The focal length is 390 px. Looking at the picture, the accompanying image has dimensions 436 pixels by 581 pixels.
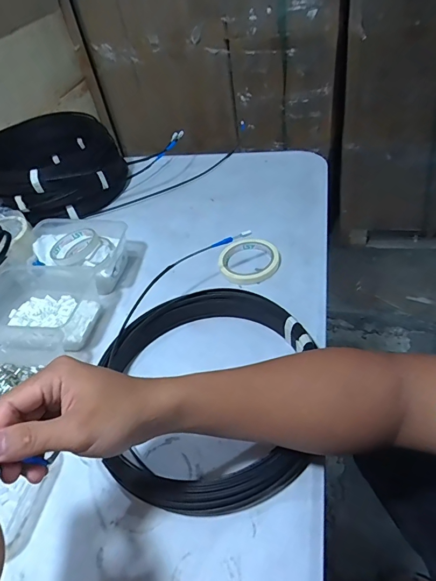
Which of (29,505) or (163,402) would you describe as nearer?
(163,402)

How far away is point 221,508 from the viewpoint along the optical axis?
1.282 ft

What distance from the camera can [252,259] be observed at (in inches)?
25.86

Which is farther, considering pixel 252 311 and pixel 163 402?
pixel 252 311

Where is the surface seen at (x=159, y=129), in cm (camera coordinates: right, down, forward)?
(-22.2, -60.8, 148.9)

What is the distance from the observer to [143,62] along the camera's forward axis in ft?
4.388

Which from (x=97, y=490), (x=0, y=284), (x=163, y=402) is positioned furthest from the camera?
(x=0, y=284)

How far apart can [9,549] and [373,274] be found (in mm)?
1547

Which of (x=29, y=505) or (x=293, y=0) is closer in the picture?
(x=29, y=505)

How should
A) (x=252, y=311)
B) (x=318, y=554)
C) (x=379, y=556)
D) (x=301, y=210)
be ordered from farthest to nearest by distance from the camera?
(x=379, y=556) → (x=301, y=210) → (x=252, y=311) → (x=318, y=554)

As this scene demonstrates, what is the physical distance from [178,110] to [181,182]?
688 millimetres

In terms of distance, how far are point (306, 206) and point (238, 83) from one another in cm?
80.2

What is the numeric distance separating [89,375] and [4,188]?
1.954 ft

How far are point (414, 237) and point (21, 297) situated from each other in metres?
1.489

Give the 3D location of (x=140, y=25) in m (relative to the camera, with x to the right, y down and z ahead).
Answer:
(-0.249, -0.848, 1.263)

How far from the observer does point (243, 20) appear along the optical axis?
119.0cm

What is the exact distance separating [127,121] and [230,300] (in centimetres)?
121.9

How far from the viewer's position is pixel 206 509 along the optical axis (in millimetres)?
386

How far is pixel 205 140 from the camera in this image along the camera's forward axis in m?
1.470

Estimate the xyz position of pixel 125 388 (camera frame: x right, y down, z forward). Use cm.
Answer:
(-7.1, 7.6, 30.5)

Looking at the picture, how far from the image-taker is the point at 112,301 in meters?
0.635

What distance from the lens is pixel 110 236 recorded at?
684 millimetres

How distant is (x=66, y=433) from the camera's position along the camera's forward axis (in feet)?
0.883
